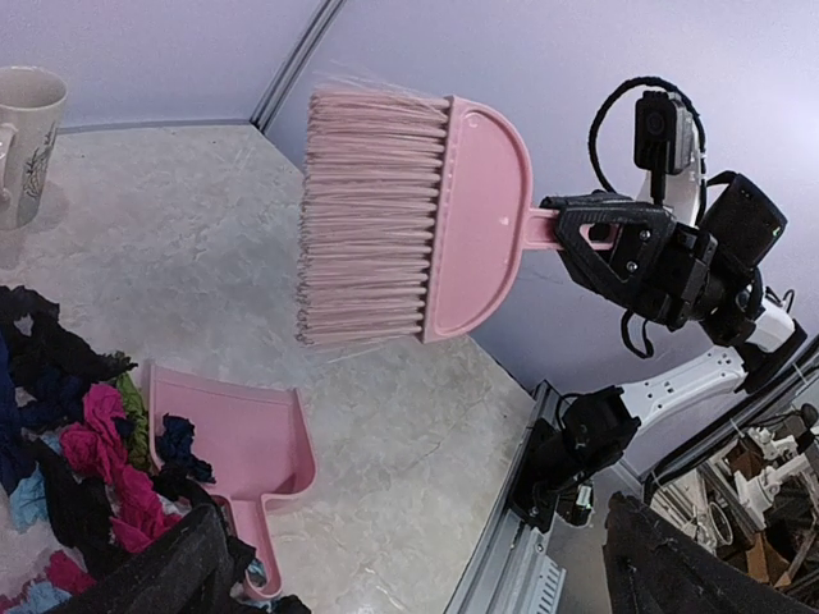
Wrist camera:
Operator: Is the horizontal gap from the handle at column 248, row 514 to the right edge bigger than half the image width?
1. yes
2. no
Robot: 1
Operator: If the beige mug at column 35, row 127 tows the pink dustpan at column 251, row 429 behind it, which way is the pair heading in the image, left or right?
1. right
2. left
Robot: 2
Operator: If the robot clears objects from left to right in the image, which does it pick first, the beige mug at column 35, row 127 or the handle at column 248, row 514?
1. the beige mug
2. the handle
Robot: 1
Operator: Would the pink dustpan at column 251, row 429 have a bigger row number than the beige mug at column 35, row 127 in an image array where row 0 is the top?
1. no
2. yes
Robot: 2
